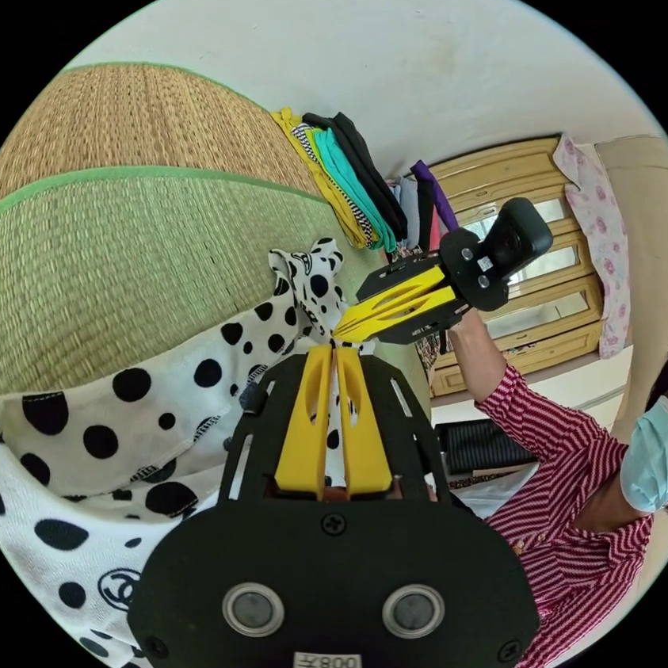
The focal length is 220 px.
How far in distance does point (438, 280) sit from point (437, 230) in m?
1.191

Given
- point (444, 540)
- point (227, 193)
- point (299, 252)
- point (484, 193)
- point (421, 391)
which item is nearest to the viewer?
point (444, 540)

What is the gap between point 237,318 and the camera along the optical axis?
0.521 ft

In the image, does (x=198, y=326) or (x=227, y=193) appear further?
(x=227, y=193)

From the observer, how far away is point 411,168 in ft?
3.110

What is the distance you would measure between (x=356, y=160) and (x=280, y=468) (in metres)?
0.567

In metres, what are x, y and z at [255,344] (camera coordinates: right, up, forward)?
(-0.062, -0.007, 0.170)

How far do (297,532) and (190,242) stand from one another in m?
0.196

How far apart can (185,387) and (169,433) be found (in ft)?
0.095

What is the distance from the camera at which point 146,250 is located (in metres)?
0.114

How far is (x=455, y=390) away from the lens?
76.97 inches

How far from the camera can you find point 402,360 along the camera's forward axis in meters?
0.599

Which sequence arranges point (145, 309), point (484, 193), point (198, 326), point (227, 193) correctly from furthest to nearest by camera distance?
1. point (484, 193)
2. point (227, 193)
3. point (198, 326)
4. point (145, 309)

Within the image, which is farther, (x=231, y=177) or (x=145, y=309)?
(x=231, y=177)

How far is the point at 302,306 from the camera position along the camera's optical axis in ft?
0.740

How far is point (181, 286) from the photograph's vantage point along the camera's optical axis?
136mm

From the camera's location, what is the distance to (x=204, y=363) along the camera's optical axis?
129 mm

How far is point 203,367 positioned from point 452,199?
175.8cm

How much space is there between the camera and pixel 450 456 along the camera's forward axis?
1.114 meters

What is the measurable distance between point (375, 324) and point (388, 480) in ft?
0.406

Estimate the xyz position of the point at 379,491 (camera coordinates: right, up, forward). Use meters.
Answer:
(0.014, -0.048, 0.057)

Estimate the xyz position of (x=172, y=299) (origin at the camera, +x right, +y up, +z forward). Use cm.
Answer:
(-10.9, 2.6, 12.7)

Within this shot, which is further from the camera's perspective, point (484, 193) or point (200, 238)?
point (484, 193)
